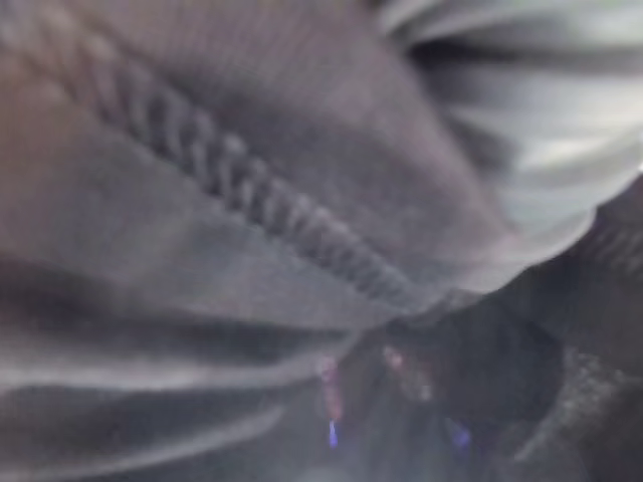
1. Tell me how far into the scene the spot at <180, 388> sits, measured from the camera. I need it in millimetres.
67 millimetres
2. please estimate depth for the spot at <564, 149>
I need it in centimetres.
6.1 centimetres
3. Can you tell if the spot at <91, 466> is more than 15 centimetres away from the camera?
Nope
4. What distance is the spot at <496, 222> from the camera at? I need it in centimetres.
6.7 centimetres
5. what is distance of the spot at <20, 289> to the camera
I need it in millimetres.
50 millimetres
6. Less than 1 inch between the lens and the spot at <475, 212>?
Nope
